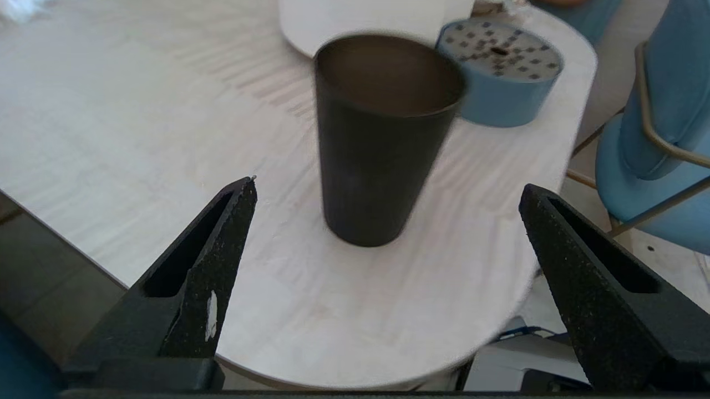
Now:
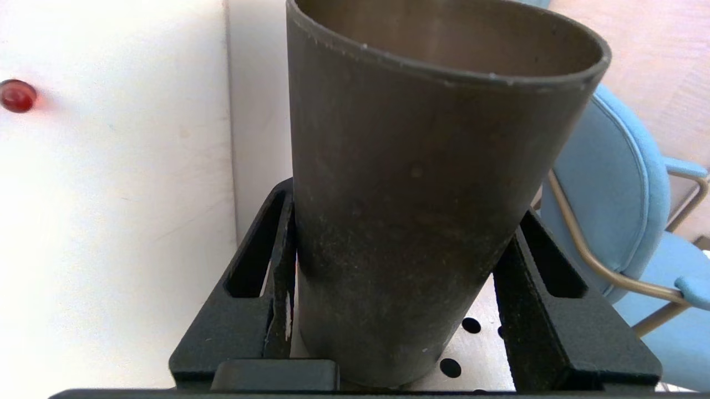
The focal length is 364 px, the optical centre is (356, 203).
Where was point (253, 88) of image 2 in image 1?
out of view
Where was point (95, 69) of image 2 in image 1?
out of view
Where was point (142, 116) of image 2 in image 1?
out of view
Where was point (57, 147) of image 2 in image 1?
out of view
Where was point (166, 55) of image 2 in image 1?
out of view
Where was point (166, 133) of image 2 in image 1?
out of view
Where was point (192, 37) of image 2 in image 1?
out of view
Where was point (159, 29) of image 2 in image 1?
out of view
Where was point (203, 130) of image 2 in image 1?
out of view
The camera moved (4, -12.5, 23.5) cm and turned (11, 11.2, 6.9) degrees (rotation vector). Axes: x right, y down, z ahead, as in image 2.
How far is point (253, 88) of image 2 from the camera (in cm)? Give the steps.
Same point in image 1: out of view, so can't triangulate
Depth ≈ 11.3 cm
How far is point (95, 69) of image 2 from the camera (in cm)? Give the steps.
Same point in image 1: out of view, so can't triangulate
Depth ≈ 7.9 cm
